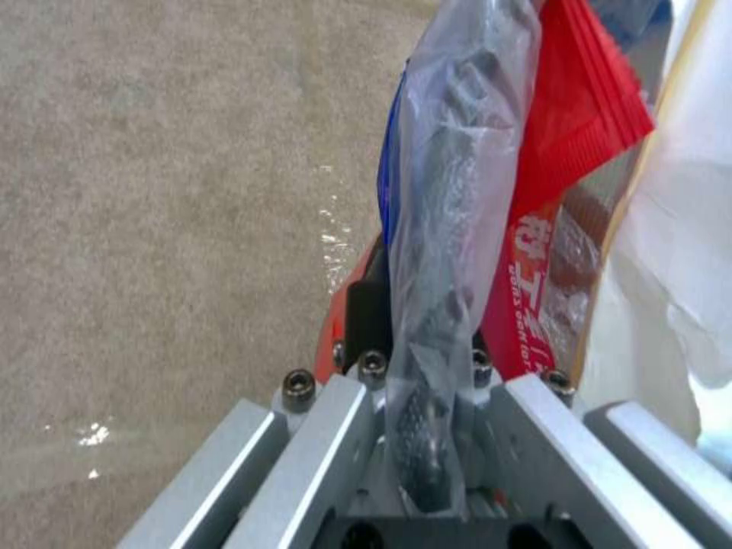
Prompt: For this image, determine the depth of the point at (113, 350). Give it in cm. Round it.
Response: 39 cm

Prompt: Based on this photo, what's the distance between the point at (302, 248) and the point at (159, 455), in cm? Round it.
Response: 24 cm

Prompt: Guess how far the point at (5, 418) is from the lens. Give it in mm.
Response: 341 mm

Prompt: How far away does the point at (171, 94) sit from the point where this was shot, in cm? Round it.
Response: 53 cm

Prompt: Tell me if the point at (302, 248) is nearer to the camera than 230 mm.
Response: no

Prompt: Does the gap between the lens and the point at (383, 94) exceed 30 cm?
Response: yes

